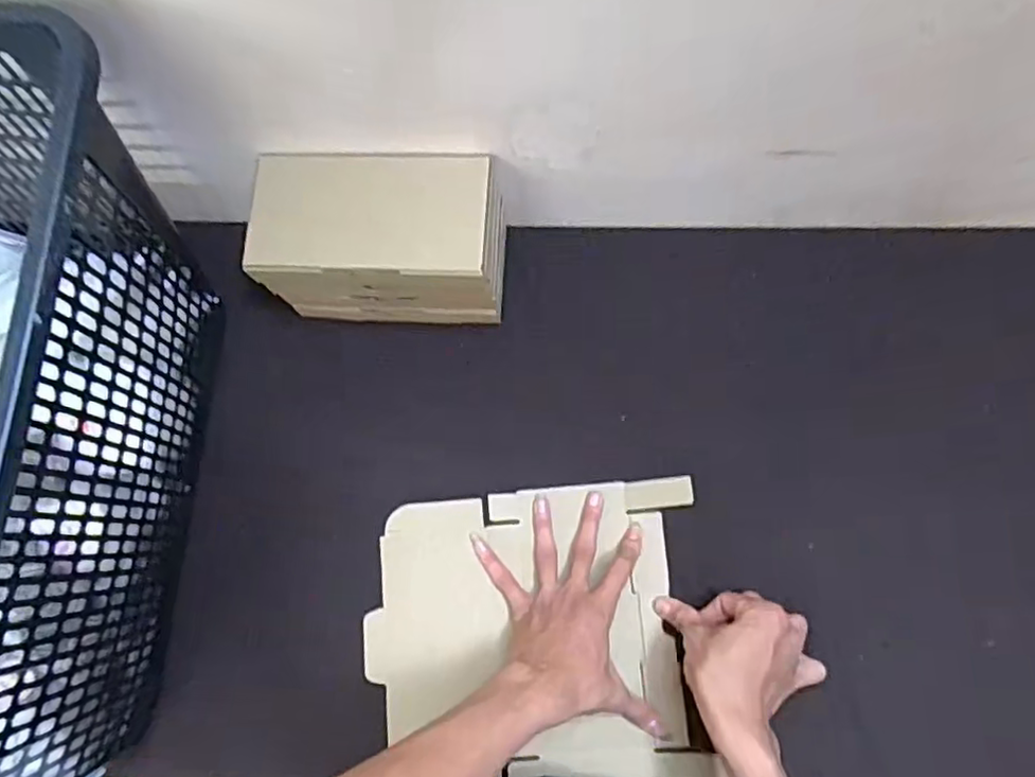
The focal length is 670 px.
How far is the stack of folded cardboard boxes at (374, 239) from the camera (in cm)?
60.8
